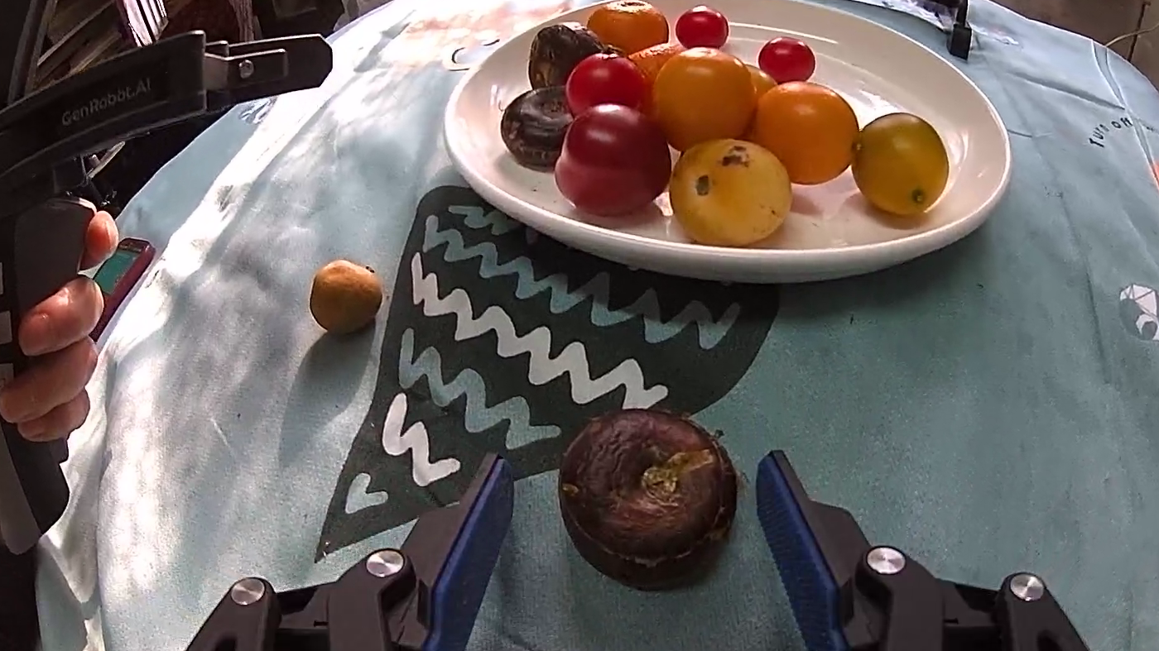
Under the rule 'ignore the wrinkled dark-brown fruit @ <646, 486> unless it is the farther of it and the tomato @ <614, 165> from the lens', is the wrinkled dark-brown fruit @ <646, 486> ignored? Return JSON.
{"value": "yes"}

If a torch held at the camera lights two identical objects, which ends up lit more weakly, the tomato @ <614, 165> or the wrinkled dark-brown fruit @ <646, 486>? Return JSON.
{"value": "the tomato"}

